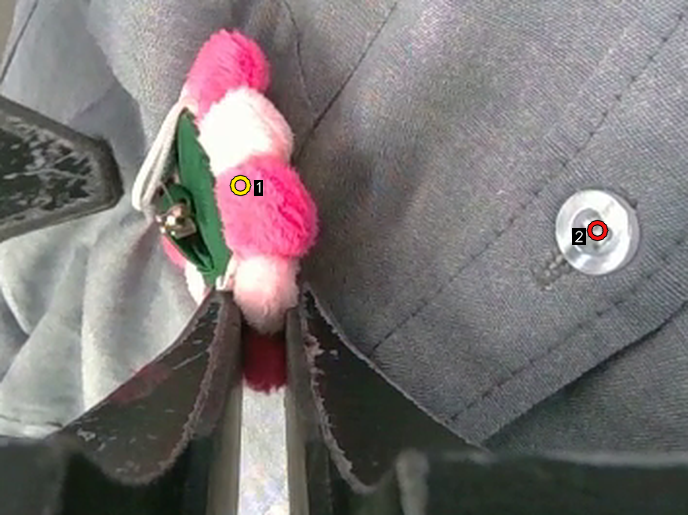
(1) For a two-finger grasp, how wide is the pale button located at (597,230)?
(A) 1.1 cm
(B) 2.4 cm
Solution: (A)
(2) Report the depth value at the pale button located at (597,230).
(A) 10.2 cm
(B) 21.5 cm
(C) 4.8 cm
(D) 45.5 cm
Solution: (A)
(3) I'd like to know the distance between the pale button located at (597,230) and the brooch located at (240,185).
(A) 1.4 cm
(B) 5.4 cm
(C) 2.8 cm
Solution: (B)
